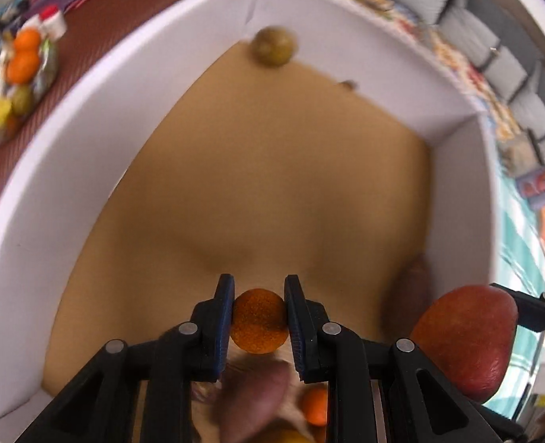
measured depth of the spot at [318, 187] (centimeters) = 21
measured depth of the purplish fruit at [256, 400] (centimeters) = 13
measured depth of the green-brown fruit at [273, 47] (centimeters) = 20
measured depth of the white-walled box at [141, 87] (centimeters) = 13
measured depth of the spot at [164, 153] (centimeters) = 18
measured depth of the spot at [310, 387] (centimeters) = 17
